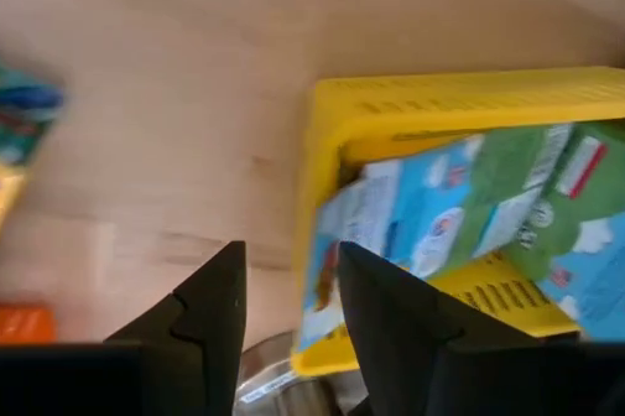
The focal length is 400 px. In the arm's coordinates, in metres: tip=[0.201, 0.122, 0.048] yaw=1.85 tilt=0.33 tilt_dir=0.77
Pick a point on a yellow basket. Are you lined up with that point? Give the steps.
Yellow basket: at (411, 108)
Going straight down, the gripper lands at: (261, 145)
Offset right in the picture ≈ 0.034 m
Offset up in the picture ≈ 0.033 m
Picture right, in the arm's axes = (cos(yaw), sin(yaw)) = (cos(1.85), sin(1.85)) = (-0.276, 0.961)
Picture up, in the arm's axes = (-sin(yaw), cos(yaw)) = (-0.961, -0.276)
Move = offset right * picture right + offset up * picture up = 0.034 * (-0.276, 0.961) + 0.033 * (-0.961, -0.276) = (-0.041, 0.024) m
Goal = tip + move = (0.201, 0.122) + (-0.041, 0.024) = (0.160, 0.146) m
Length of the move = sqrt((-0.041)^2 + 0.024^2) = 0.048 m
Lined up (within 0.02 m)? 0.048 >= 0.02, so no
